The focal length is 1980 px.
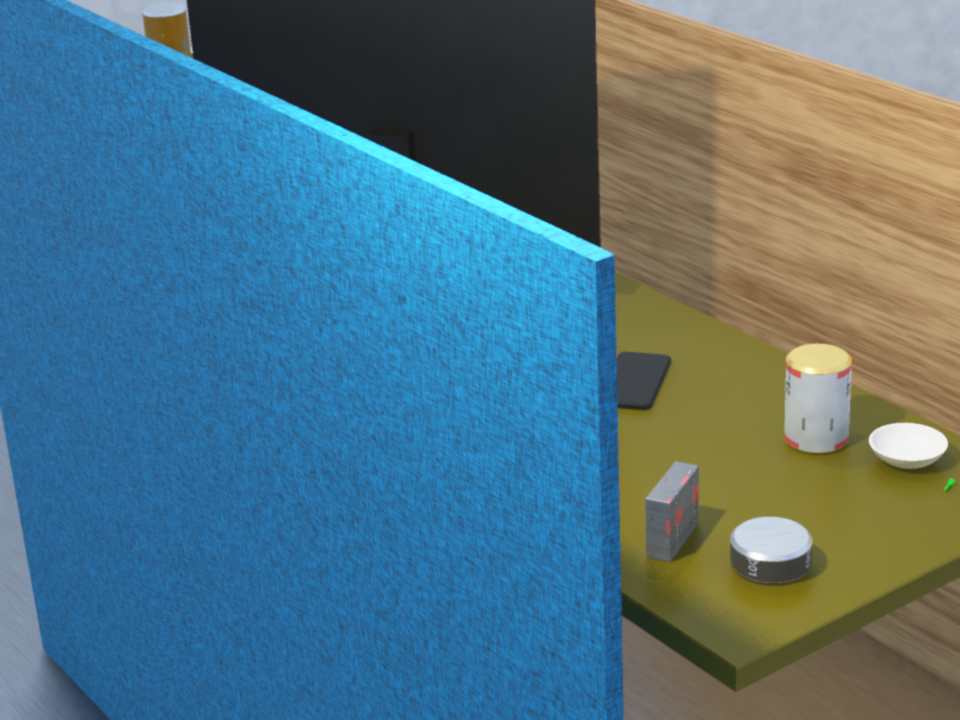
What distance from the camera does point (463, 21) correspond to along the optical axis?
2.430m

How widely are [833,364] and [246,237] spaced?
0.676 metres

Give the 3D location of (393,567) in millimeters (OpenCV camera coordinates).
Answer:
(-91, 218, 2075)

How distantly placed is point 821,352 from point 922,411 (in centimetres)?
65.5

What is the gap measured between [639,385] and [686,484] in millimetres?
358

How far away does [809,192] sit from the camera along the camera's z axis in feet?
9.609

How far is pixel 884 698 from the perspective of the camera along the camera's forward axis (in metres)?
2.976

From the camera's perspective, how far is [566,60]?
7.930 feet

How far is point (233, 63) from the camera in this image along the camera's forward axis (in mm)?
2541

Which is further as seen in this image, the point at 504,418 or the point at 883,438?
the point at 883,438

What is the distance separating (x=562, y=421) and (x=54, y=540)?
1468 millimetres

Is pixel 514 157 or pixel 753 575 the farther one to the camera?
pixel 514 157

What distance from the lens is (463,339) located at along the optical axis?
1817 millimetres

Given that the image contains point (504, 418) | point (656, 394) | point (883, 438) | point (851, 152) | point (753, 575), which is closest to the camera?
point (504, 418)

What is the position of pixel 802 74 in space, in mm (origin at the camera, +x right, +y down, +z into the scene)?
(467, -414, 2865)

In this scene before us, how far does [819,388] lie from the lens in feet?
7.349

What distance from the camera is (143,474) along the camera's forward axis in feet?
8.509
